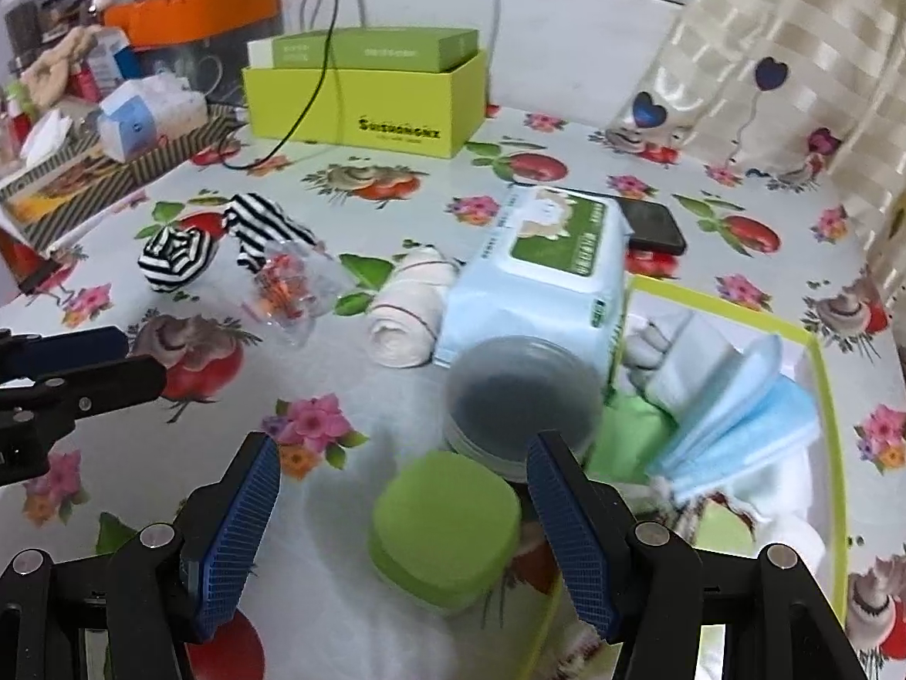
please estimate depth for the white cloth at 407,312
0.254 m.
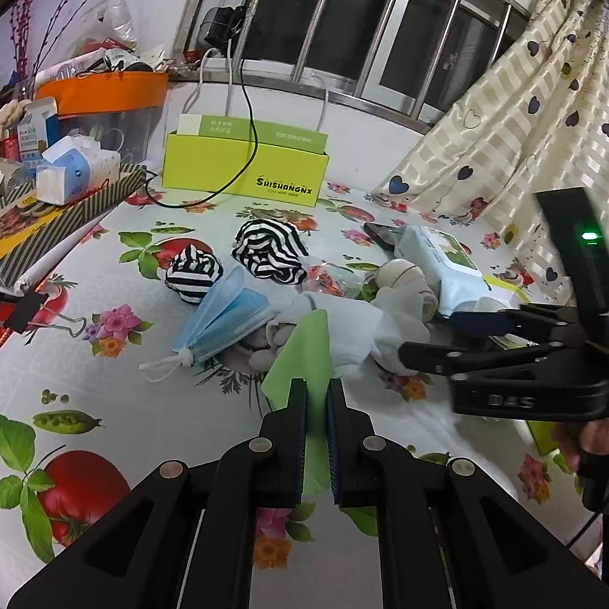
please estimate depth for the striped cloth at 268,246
0.265 m.
